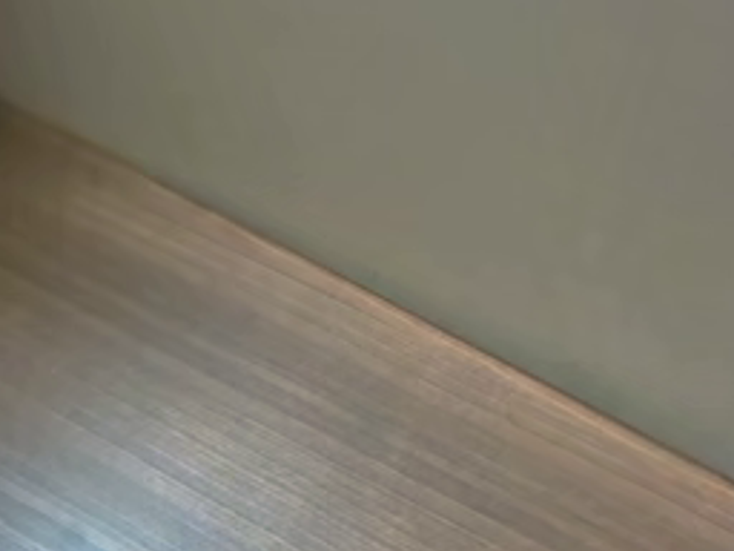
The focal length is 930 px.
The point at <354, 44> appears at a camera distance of 0.528 m.
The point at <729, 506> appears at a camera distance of 0.542 m.
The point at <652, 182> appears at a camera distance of 0.481 m.
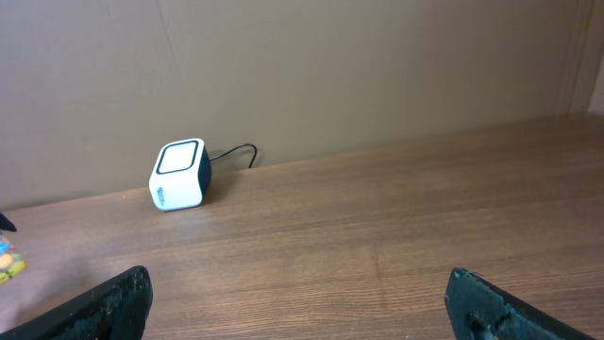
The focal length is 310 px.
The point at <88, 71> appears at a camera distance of 0.576 m.
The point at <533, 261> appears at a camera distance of 0.306 m.
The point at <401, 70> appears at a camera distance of 0.569 m.
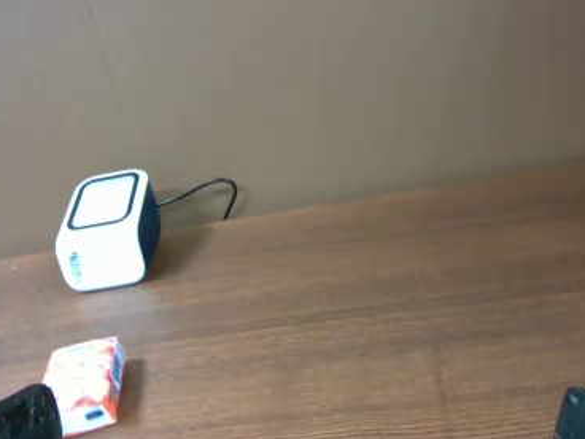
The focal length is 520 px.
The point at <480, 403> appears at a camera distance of 0.316 m.
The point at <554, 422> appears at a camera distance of 0.293 m.
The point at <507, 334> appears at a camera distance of 0.366 m.
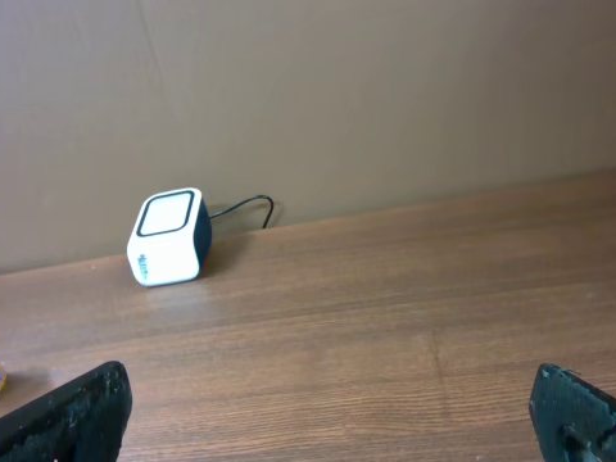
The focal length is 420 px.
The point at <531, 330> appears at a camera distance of 0.340 m.
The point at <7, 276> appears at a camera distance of 0.703 m.
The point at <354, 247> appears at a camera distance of 0.539 m.
